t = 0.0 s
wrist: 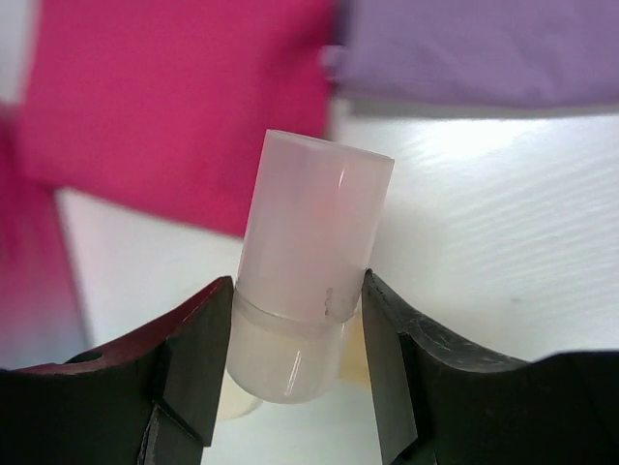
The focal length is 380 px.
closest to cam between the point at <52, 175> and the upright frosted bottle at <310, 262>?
the upright frosted bottle at <310, 262>

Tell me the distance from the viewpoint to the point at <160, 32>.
11.3 inches

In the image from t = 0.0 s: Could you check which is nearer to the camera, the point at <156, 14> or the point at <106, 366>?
the point at <106, 366>

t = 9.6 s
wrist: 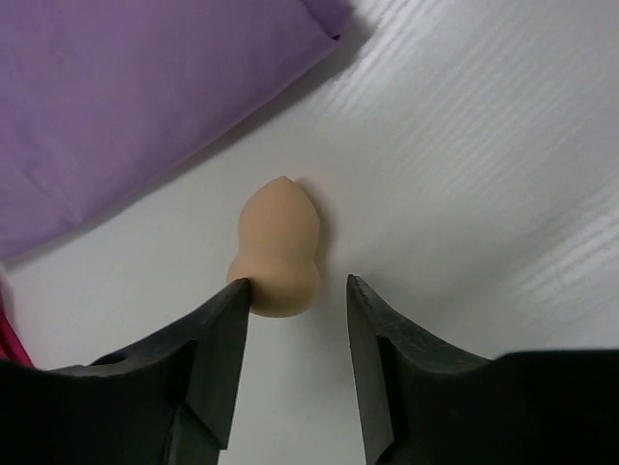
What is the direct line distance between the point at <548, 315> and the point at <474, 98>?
3.5 inches

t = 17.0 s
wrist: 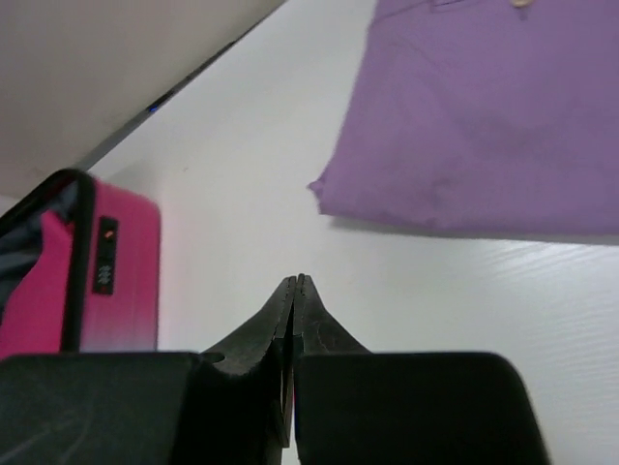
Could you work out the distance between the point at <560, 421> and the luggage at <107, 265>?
18.1 inches

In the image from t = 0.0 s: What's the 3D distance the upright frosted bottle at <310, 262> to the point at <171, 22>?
9.9 inches

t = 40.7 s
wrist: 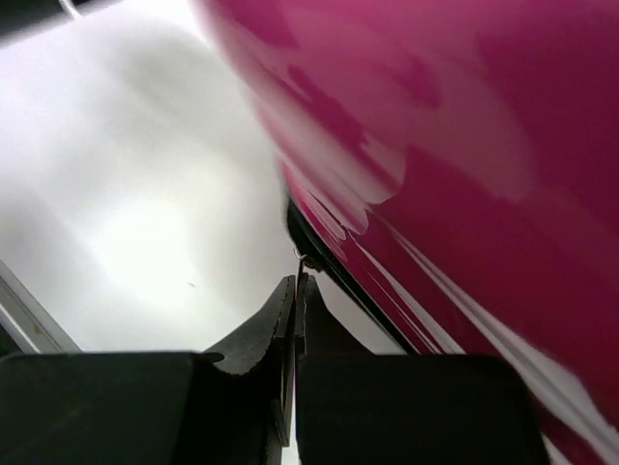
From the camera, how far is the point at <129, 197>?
11.5 inches

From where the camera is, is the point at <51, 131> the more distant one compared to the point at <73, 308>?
yes

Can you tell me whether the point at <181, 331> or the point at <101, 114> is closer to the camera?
the point at <181, 331>

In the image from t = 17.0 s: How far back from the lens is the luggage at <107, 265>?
17.8 inches

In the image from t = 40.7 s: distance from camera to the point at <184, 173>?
11.3 inches

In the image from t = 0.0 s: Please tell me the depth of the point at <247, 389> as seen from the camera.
5.7 inches

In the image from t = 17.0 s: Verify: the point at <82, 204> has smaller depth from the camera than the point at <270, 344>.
no

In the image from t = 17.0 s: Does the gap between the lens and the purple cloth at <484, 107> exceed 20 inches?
no

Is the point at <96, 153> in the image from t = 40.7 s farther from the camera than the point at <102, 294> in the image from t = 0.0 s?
no

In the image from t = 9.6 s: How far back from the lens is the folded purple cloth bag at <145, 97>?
6.1 inches

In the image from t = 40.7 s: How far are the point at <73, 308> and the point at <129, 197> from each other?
3.5 inches

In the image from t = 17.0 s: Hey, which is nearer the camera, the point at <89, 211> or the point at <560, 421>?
the point at <560, 421>

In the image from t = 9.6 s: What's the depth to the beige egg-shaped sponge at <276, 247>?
5.8 inches

